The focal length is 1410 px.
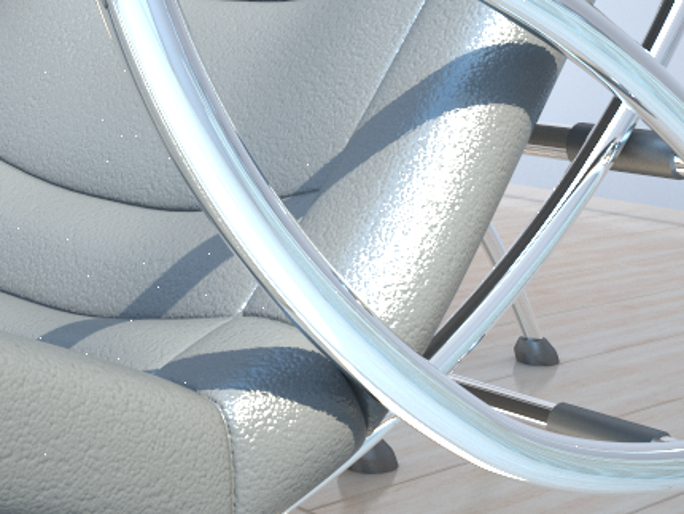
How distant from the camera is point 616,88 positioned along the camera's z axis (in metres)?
0.83

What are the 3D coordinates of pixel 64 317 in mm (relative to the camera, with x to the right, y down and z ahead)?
(-179, 38, 926)

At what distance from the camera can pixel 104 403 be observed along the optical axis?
2.15 feet

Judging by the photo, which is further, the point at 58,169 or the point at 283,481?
the point at 58,169

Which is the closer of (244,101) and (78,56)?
(244,101)

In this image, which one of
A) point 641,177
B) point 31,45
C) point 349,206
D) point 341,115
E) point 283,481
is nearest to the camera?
point 283,481

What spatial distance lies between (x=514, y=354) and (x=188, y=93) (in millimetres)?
1899

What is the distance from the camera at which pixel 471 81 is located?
2.67 ft

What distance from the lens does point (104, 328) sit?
855mm

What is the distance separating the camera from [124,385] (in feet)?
2.19

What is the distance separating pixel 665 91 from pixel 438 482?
3.37 feet

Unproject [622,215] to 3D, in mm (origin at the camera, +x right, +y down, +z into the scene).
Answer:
(823, -121, 4105)

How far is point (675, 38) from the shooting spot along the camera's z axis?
0.95 meters

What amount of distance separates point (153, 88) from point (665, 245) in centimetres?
314

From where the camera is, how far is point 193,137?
61 cm

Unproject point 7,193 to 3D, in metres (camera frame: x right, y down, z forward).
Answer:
(-0.26, -0.05, 1.11)

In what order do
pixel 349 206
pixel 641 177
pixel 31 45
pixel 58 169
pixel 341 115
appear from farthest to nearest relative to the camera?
pixel 641 177 > pixel 31 45 > pixel 58 169 > pixel 341 115 > pixel 349 206

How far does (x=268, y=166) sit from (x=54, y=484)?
1.08 feet

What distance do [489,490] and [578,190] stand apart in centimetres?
93

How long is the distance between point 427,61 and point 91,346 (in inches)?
10.2

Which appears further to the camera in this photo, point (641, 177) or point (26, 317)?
point (641, 177)

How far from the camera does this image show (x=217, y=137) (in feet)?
2.02

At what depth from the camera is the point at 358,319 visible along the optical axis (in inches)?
27.3
